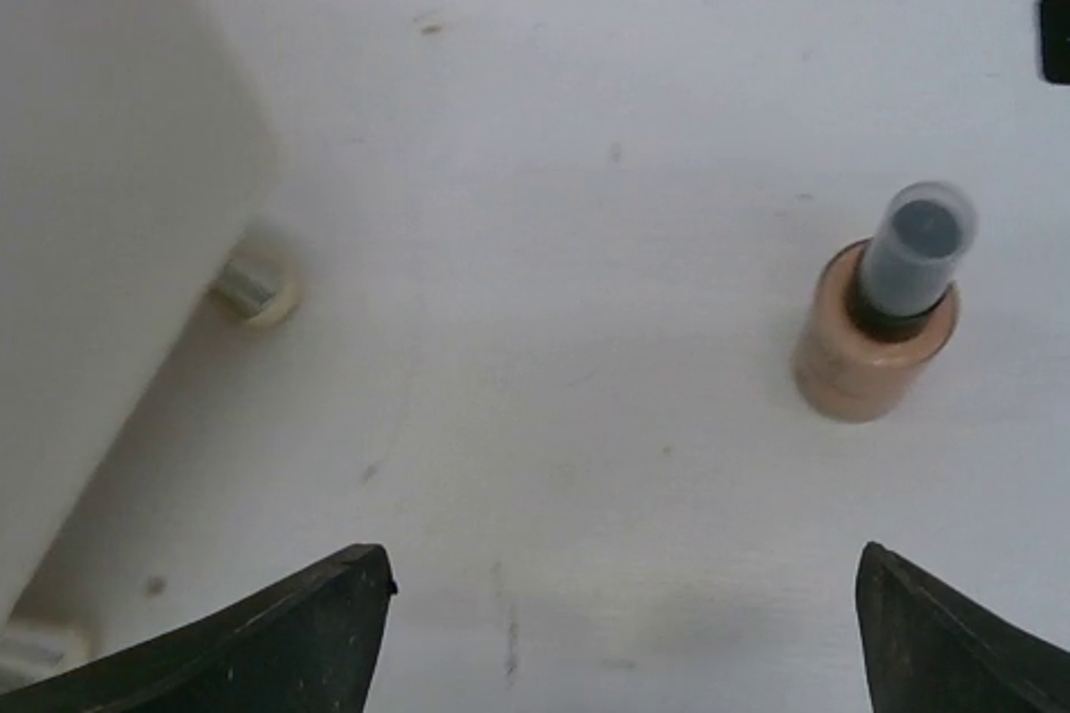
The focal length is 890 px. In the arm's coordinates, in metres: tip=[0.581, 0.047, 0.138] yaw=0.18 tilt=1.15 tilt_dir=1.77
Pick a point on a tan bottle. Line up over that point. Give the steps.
Tan bottle: pixel (886, 303)
Where the gripper would land: (654, 632)
Gap right in the picture: about 0.057 m
Gap up in the picture: about 0.069 m
Picture right, in the arm's axes = (cos(yaw), sin(yaw)) = (cos(0.18), sin(0.18)) = (0.984, 0.179)
Picture up, in the arm's axes = (-sin(yaw), cos(yaw)) = (-0.179, 0.984)
Move = gap right * picture right + gap up * picture up = 0.057 * (0.984, 0.179) + 0.069 * (-0.179, 0.984) = (0.044, 0.078) m
Goal = tip + move = (0.581, 0.047) + (0.044, 0.078) = (0.625, 0.125) m
Length of the move = sqrt(0.044^2 + 0.078^2) = 0.090 m
Lined up before the move (within 0.02 m)? 0.090 >= 0.02, so no
